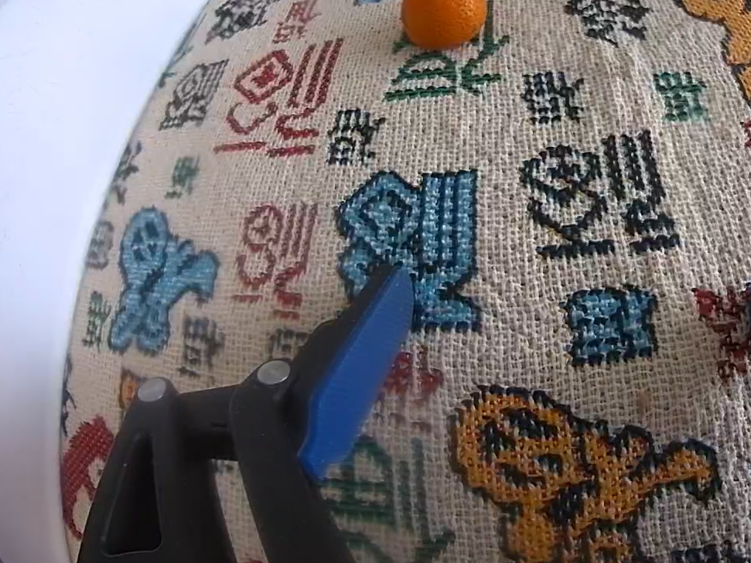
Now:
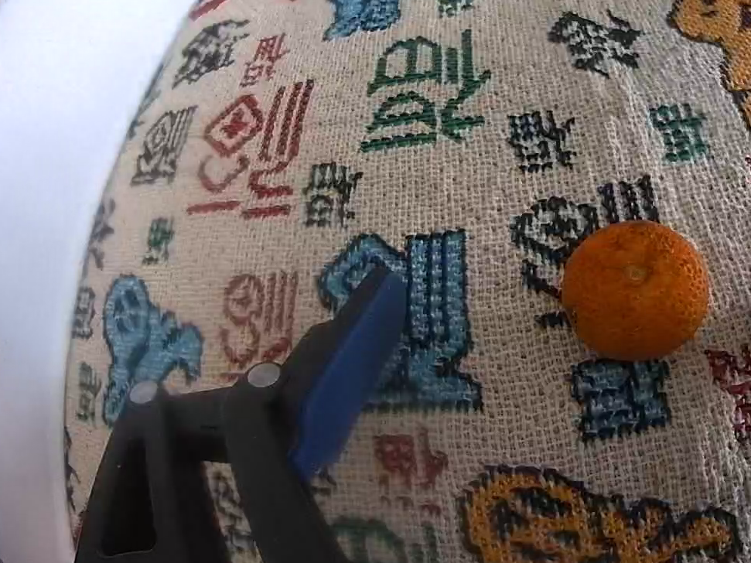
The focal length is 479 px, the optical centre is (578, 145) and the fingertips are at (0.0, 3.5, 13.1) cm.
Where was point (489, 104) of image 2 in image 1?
[507, 64]
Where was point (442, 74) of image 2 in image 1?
[464, 37]
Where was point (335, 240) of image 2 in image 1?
[355, 176]
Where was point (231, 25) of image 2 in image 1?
out of view
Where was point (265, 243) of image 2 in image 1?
[288, 178]
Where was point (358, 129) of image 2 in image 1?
[383, 81]
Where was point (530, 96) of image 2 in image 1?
[545, 58]
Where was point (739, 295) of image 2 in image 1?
[727, 241]
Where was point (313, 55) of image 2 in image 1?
[344, 17]
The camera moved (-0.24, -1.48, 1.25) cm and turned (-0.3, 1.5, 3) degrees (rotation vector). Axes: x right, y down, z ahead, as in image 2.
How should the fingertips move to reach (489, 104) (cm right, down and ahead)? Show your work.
Same point in image 1: (507, 64)
Lens distortion: small
Corrected for the turn = (507, 64) rotated by (0.3, -1.5, -3) degrees = (490, 65)
Shift in y = 65 - 104 = -39 px
Pixels from centre = 65 - 145 = -80 px
Depth = (focal length × move down - pixels from centre × move ahead) / shift = (479 × (-1.48) - (-80) × 1.25) / (-39) = (-708.92 - (-100)) / (-39) = -608.92 / (-39) = 15.6 cm
Right of the camera = (x - centre x) × depth / focal length = (489 - 578) × 15.6 / 479 = -2.9 cm
Down from the camera = (y - centre y) × depth / focal length = (104 - 145) × 15.6 / 479 = -1.3 cm
Offset = (right, down, depth) - fingertips = (-2.9, -1.3, 15.6) - (0.0, 3.5, 13.1) = (-2.9, -4.8, 2.5) cm
If I closed now, would that point be between the fingertips? no
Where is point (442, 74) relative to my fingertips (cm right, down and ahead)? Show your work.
Same point in image 1: (464, 37)
Lens distortion: small
Corrected for the turn = (464, 37) rotated by (0.3, -1.5, -3) degrees = (445, 40)
Shift in y = 40 - 74 = -34 px
Pixels from centre = 40 - 145 = -105 px
Depth = (focal length × move down - pixels from centre × move ahead) / shift = (479 × (-1.48) - (-105) × 1.25) / (-34) = (-708.92 - (-131.25)) / (-34) = -577.67 / (-34) = 17.0 cm
Right of the camera ≈ -5.0 cm
Down from the camera ≈ -2.6 cm
Offset = (right, down, depth) - fingertips = (-5.0, -2.6, 17.0) - (0.0, 3.5, 13.1) = (-5.0, -6.1, 3.9) cm
If I closed now, would that point be between the fingertips? no
